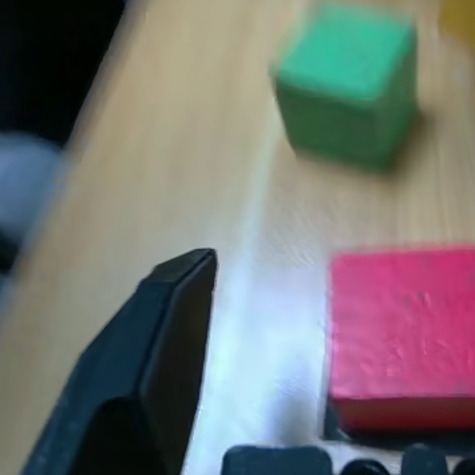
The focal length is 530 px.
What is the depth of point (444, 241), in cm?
18.9
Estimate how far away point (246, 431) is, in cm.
16.5
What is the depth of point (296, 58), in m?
0.19
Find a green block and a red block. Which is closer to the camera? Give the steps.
Green block: pixel (345, 76), depth ~ 18.4 cm
Red block: pixel (414, 351), depth ~ 13.2 cm
Compare the depths: 13.2 < 18.4
Answer: red block
